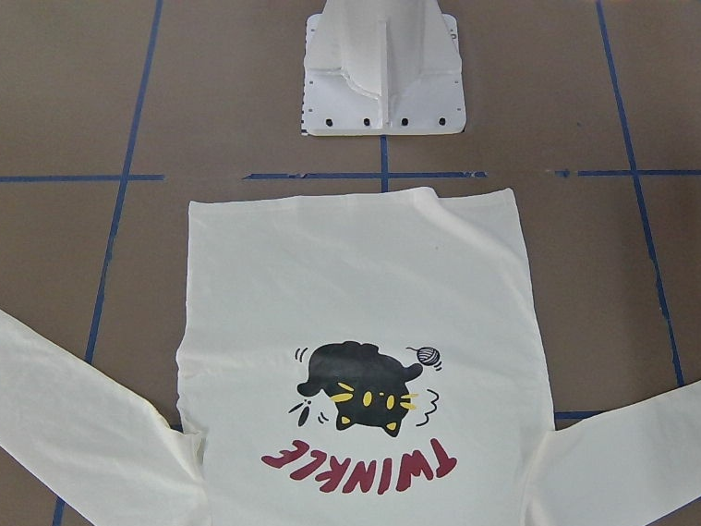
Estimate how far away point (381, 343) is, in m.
0.870
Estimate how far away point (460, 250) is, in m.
0.947
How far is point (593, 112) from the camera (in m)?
1.073
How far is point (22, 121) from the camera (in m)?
1.012
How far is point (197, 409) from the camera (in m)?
0.822
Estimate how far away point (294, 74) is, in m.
1.078
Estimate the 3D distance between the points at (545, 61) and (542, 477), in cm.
73.6
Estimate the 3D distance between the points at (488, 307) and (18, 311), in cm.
64.8
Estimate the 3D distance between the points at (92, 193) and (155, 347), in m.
0.288
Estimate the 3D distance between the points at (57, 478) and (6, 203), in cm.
44.2
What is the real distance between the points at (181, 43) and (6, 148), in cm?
33.1
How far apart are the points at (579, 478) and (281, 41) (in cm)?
88.6
